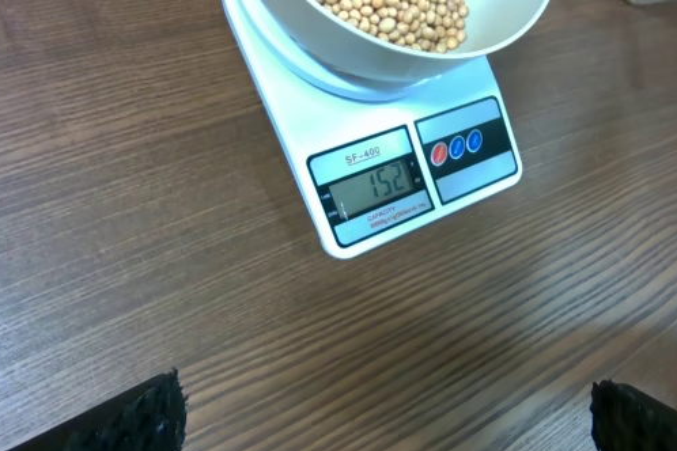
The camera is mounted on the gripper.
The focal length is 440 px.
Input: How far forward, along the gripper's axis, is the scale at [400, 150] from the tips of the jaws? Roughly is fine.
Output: approx. 0.19 m
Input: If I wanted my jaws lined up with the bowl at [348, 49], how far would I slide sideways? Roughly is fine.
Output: 0.02 m left
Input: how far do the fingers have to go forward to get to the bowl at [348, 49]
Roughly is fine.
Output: approx. 0.14 m
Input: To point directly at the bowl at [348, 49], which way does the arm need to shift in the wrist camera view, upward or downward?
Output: up
